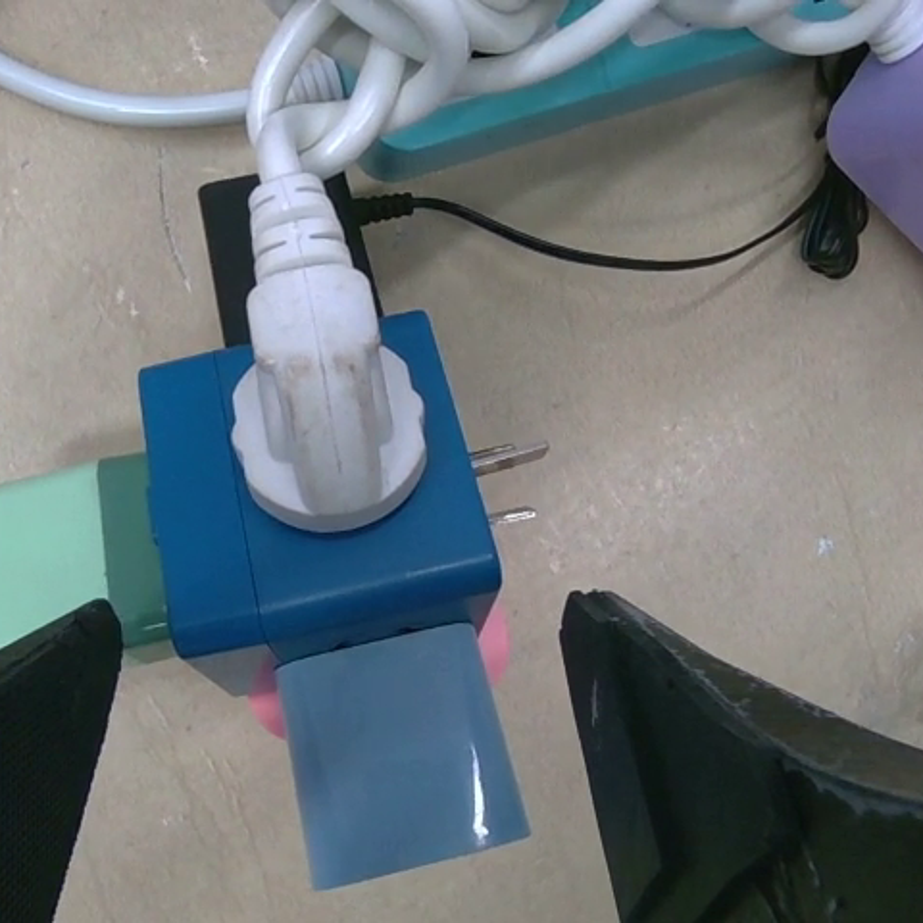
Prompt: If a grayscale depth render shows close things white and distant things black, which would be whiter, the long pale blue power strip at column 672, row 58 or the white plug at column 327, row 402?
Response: the white plug

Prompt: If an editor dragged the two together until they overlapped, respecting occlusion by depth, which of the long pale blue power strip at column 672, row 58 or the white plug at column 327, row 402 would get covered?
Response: the long pale blue power strip

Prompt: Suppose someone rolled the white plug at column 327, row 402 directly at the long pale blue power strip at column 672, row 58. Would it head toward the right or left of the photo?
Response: right

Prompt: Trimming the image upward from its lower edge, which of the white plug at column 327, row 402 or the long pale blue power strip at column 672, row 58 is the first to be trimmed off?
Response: the white plug

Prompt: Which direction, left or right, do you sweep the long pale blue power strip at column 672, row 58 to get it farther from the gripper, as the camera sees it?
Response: right

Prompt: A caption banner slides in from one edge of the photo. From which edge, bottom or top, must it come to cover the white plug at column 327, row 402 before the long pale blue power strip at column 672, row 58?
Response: bottom

